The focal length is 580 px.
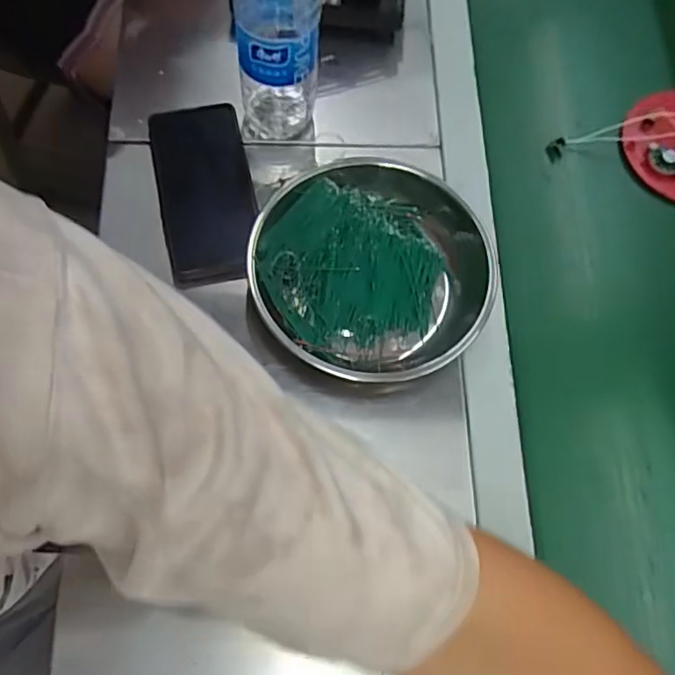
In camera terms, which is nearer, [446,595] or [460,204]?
[446,595]

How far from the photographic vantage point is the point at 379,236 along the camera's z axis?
0.483 metres

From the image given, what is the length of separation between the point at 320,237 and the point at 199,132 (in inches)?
6.26

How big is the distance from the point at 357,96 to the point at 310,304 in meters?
0.458

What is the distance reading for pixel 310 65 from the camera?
0.477 metres

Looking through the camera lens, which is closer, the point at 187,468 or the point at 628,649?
the point at 187,468

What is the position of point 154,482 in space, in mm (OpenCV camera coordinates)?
(-52, 41, 160)

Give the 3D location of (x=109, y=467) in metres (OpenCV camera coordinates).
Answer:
(-0.061, 0.035, 0.151)

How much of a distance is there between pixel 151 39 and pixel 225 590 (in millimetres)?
781

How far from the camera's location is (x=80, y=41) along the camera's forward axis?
81.5 centimetres

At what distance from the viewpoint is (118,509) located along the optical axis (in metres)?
0.163

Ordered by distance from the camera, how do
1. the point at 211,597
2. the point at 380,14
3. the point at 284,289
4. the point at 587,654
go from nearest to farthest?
the point at 211,597, the point at 587,654, the point at 284,289, the point at 380,14

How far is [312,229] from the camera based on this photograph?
47.6cm

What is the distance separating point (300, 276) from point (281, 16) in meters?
0.190

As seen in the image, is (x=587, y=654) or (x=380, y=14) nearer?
(x=587, y=654)

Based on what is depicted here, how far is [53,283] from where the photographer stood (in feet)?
0.481

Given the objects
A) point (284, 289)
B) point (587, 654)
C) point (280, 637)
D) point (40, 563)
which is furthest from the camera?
point (284, 289)

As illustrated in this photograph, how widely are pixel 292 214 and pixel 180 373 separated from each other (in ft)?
1.054

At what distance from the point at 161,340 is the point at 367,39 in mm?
534

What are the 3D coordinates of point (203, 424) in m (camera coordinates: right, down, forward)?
(-0.042, 0.027, 0.178)

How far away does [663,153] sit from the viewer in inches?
21.76

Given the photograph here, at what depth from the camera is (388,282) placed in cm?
47.3

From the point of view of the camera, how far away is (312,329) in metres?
0.458
